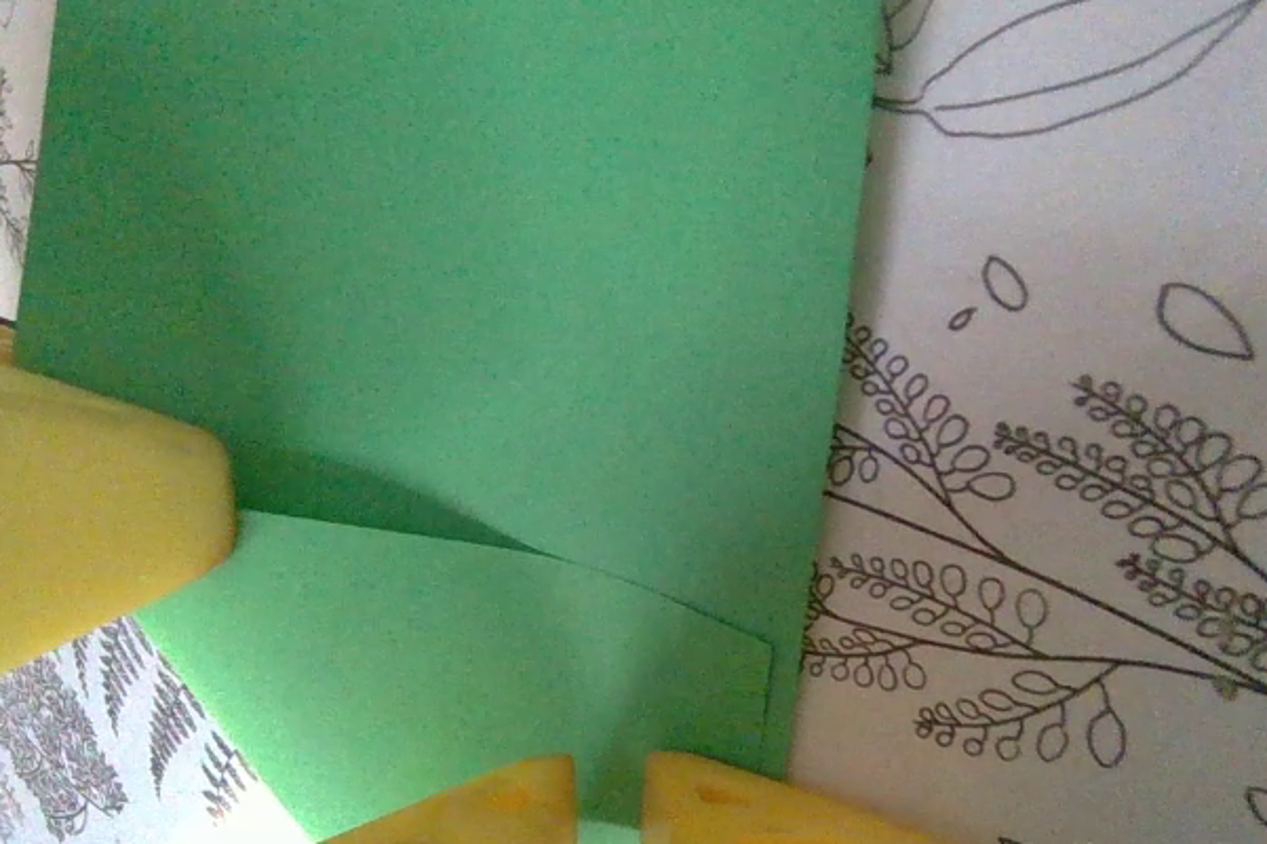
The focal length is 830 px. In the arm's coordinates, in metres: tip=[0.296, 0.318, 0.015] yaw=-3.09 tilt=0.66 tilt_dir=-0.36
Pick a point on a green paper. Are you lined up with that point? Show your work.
Green paper: at (483, 254)
Where the gripper would land, going straight down: (615, 794)
Error right in the picture ≈ -0.014 m
Error up in the picture ≈ 0.061 m
Picture right, in the arm's axes = (cos(yaw), sin(yaw)) = (cos(-3.09), sin(-3.09)) = (-0.999, -0.052)
Picture up, in the arm's axes = (-sin(yaw), cos(yaw)) = (0.052, -0.999)
Move = error right · picture right + error up · picture up = -0.014 · (-0.999, -0.052) + 0.061 · (0.052, -0.999) = (0.017, -0.060) m
New position = tip + move = (0.296, 0.318) + (0.017, -0.060) = (0.313, 0.258) m
Distance to move = √(0.017² + (-0.060)²) = 0.062 m
Lined up (within 0.02 m)? 0.062 ≥ 0.02, so no
